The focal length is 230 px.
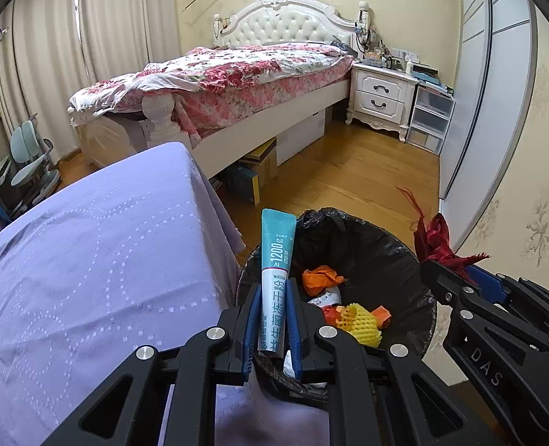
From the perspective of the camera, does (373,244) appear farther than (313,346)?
Yes

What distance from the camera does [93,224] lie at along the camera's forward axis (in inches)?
7.54

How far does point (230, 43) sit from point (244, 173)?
90.78 inches

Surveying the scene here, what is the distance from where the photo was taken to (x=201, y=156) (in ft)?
2.47

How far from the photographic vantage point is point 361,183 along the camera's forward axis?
47.38 inches

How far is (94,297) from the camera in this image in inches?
5.25

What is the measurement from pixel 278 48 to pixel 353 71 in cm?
60.2

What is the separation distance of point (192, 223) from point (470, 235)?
697 mm

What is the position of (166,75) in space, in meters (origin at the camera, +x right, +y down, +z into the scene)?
(-0.282, -0.393, 0.472)

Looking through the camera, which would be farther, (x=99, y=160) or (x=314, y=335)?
(x=99, y=160)

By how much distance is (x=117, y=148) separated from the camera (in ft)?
2.91

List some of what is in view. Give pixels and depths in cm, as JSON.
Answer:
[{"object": "purple-clothed table", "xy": [80, 265], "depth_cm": 15.5}, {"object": "teal-and-white paper sachet", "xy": [274, 280], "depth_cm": 11.7}]

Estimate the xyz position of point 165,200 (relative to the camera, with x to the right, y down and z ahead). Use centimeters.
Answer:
(-10.4, -2.2, 20.5)

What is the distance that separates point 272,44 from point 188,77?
194.8 cm

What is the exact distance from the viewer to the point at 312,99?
1.22 meters

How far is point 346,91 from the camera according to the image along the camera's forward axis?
1605 millimetres

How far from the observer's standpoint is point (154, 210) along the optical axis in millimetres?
196
